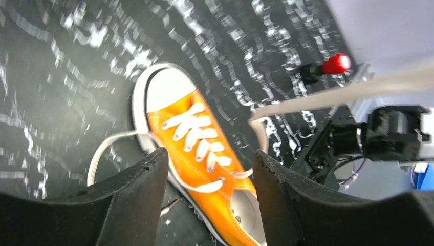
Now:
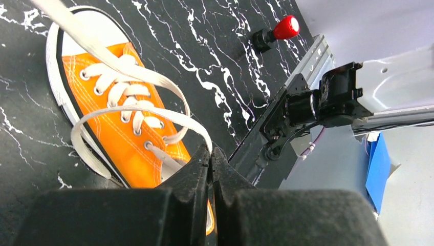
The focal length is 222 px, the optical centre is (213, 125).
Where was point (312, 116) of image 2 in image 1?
[358, 148]
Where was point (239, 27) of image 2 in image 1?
[288, 62]
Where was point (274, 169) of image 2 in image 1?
hidden
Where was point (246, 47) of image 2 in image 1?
[294, 81]
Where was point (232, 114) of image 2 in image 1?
[281, 144]
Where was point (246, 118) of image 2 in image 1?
[293, 148]
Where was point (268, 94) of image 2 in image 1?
[313, 124]
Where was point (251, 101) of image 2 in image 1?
[297, 132]
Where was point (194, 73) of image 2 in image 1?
[249, 107]
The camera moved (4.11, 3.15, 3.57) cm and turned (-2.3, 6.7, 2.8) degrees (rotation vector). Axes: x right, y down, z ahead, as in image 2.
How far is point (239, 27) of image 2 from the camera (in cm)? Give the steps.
Match in image 1: (288, 62)
Lens distortion: small
With the camera's turn undone = (288, 62) rotated by (2.3, -6.7, -2.8) degrees = (258, 51)
Parallax in y = 51 - 27 = 24 px
Pixels from centre = 51 - 125 = -74 px
Depth = (focal length * move down - pixels from centre * move ahead) / parallax = (222 * 3.15 - (-74) * 3.57) / 24 = (699.3 - (-264.18)) / 24 = 963.48 / 24 = 40.1 cm
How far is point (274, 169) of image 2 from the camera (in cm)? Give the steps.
Match in image 1: hidden, so can't triangulate
Depth by eye ≈ 40.4 cm
